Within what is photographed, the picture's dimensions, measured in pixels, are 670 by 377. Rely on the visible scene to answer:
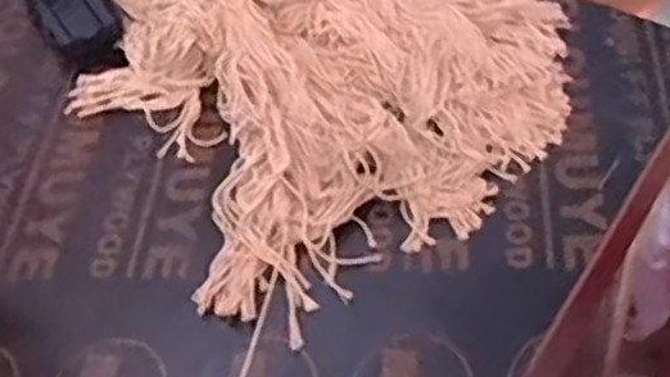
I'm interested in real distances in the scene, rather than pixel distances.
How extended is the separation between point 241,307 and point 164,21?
21.3 centimetres

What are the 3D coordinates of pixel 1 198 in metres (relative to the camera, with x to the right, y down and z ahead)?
(-0.211, 0.006, 0.580)

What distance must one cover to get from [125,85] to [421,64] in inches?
8.27

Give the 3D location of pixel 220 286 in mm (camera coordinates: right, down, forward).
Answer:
(-64, 56, 501)

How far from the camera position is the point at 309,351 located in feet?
1.56

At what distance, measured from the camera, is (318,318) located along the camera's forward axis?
0.48 m

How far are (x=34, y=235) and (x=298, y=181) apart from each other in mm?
167

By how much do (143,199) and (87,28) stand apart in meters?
0.18

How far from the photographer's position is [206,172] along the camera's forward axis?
1.841ft

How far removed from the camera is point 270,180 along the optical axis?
524 millimetres

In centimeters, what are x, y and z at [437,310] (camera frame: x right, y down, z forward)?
(5.8, 6.9, 48.0)

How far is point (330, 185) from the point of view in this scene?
52.0cm

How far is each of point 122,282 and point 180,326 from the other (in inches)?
1.95

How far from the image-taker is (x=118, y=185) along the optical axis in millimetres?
566

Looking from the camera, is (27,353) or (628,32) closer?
(27,353)

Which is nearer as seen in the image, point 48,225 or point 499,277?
point 499,277

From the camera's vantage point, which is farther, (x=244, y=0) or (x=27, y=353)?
(x=244, y=0)

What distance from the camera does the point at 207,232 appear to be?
0.53 meters

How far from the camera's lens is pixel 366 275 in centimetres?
49.7

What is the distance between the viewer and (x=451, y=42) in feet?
1.82

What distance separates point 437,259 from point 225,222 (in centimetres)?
13.0
